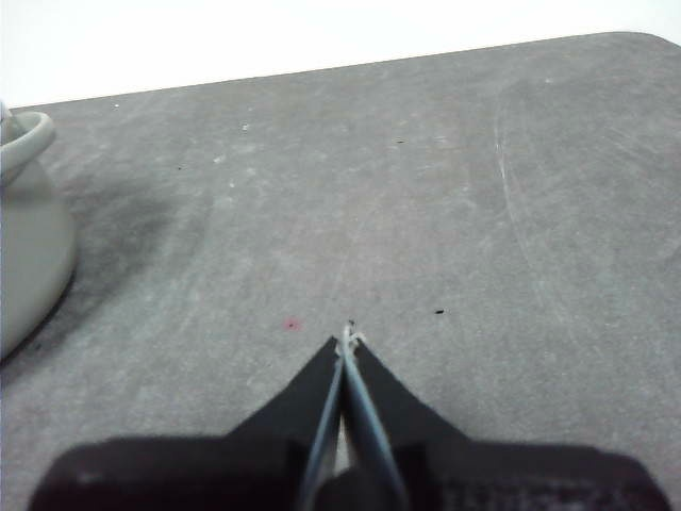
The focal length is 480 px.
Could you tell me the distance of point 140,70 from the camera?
0.697 metres

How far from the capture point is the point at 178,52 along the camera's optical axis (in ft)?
2.242

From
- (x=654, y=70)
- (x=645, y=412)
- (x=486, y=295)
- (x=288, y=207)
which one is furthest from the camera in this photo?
(x=654, y=70)

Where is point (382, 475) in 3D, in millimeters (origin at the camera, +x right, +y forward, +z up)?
(6, 80, -37)

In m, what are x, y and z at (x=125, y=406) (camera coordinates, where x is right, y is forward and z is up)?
(-0.118, 0.255, -0.080)

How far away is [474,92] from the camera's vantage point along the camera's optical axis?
0.562m

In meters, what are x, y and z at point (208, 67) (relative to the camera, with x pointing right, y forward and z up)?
(-0.204, 0.698, 0.270)

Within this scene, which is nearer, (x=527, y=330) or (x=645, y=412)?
(x=645, y=412)

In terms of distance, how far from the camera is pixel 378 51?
2.274ft

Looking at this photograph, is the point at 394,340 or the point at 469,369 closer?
the point at 469,369

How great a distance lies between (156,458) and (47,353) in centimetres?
29.1

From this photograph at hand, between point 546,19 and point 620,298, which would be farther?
point 546,19

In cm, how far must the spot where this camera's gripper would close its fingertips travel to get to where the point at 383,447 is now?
4.5

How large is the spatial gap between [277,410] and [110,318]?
0.873 ft

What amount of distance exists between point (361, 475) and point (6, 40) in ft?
2.681

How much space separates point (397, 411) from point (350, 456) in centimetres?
4.1

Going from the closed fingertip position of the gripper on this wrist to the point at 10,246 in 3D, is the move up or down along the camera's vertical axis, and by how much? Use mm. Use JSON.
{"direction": "up", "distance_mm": 34}

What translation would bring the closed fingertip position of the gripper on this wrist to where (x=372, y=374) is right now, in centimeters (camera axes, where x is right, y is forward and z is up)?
(0.4, -1.9, 0.4)

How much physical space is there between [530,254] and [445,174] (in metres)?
0.127

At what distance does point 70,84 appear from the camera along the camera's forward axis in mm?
705

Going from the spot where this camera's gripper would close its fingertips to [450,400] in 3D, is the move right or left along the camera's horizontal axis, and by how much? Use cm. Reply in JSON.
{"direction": "right", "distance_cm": 4.9}

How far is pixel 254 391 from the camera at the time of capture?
0.253m

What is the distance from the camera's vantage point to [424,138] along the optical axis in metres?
0.475

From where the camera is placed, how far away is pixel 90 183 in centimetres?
47.7

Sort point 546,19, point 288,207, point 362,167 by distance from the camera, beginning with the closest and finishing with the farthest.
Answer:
point 288,207 → point 362,167 → point 546,19

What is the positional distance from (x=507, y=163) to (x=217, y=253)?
0.254 m

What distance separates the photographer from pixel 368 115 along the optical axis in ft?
1.775
